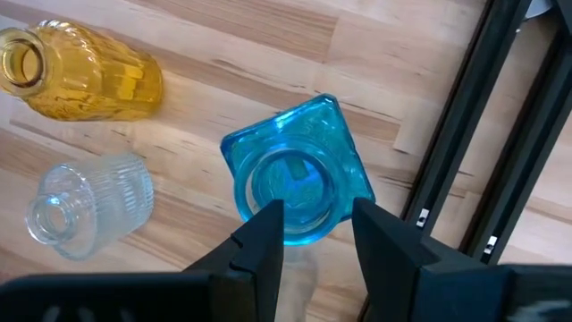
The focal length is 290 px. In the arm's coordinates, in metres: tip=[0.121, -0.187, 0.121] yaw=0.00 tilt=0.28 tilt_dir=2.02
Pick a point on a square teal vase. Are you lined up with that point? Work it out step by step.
Square teal vase: pixel (299, 170)
Where the gripper would land: (320, 203)
Gap right in the image ~ -0.009 m
Gap up in the image ~ 0.013 m
Image right, in the arm's axes = (cos(yaw), sin(yaw)) = (cos(0.00), sin(0.00)) = (1.000, 0.000)
Image up, in the arm's axes = (-sin(yaw), cos(yaw)) = (0.000, 1.000)
Move = gap right * image right + gap up * image up = -0.009 * (1.000, 0.000) + 0.013 * (0.000, 1.000) = (-0.009, 0.013) m
Goal = tip + move = (0.121, -0.187) + (-0.009, 0.013) = (0.112, -0.174) m
Length of the move = sqrt((-0.009)**2 + 0.013**2) = 0.016 m
Lined up (within 0.02 m)? 0.016 < 0.02, so yes
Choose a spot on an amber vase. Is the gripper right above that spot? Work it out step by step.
Amber vase: pixel (85, 76)
Where the gripper would land: (320, 203)
Gap right in the image ~ -0.137 m
Gap up in the image ~ 0.060 m
Image right, in the arm's axes = (cos(yaw), sin(yaw)) = (cos(0.00), sin(0.00)) = (1.000, 0.000)
Image up, in the arm's axes = (-sin(yaw), cos(yaw)) = (0.000, 1.000)
Move = gap right * image right + gap up * image up = -0.137 * (1.000, 0.000) + 0.060 * (0.000, 1.000) = (-0.137, 0.060) m
Goal = tip + move = (0.121, -0.187) + (-0.137, 0.060) = (-0.016, -0.127) m
Length of the move = sqrt((-0.137)**2 + 0.060**2) = 0.150 m
Lined up (within 0.02 m)? 0.150 >= 0.02, so no
